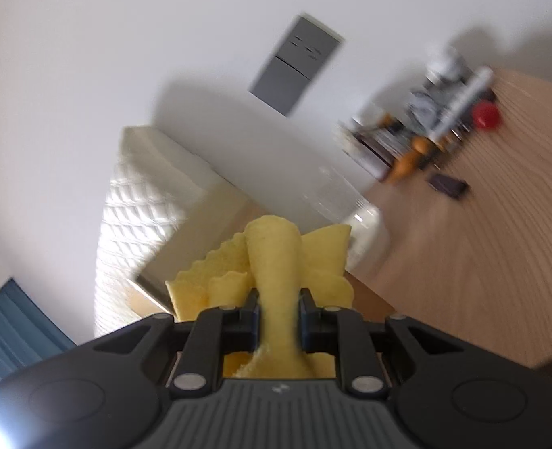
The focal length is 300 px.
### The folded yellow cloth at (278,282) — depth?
0.116 metres

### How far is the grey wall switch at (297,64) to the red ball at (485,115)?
0.312 metres

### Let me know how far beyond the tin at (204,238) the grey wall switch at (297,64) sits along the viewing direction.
0.271 metres

